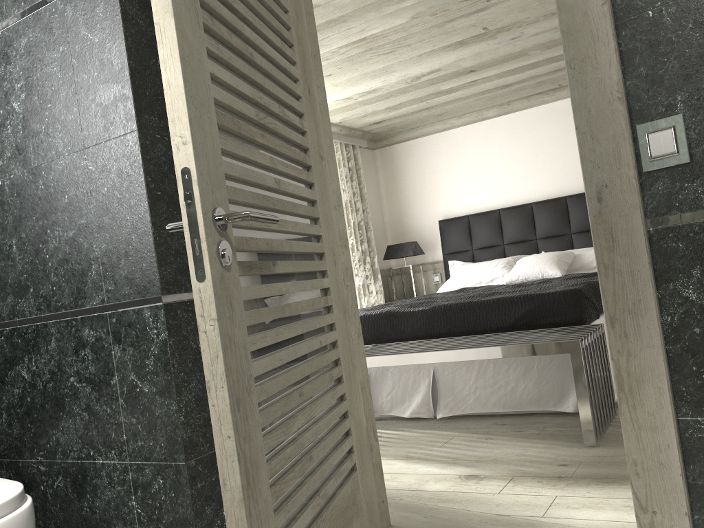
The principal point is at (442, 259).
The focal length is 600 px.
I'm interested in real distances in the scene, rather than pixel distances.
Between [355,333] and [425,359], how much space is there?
44.0 inches

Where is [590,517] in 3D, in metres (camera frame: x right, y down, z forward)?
(0.57, 0.99, 2.31)

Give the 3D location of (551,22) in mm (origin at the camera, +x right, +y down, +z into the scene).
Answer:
(843, -1832, 4640)

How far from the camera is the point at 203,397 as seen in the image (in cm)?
205

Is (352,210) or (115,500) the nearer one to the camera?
(115,500)

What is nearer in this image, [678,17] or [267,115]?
[678,17]

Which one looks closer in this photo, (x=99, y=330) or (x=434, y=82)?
(x=99, y=330)

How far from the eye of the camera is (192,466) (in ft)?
6.48

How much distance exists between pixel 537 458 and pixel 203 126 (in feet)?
7.71

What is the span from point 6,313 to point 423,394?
2.54m

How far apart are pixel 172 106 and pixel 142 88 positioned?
755mm

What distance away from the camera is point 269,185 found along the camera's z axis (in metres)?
1.82

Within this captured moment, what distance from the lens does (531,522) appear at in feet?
7.66

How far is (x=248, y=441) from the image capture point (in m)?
1.44

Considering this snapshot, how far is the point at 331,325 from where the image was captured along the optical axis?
2.24m

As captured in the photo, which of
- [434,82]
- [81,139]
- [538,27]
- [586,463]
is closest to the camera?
[81,139]

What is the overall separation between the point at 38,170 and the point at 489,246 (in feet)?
17.1

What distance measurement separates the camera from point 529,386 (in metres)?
3.88

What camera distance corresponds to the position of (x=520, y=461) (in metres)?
3.06

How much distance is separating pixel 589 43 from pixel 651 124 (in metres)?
0.30

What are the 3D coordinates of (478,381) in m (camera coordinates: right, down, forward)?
(0.25, 0.82, 4.04)

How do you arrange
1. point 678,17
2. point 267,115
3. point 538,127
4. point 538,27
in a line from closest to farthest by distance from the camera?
point 678,17 < point 267,115 < point 538,27 < point 538,127

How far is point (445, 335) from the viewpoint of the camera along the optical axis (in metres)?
4.20
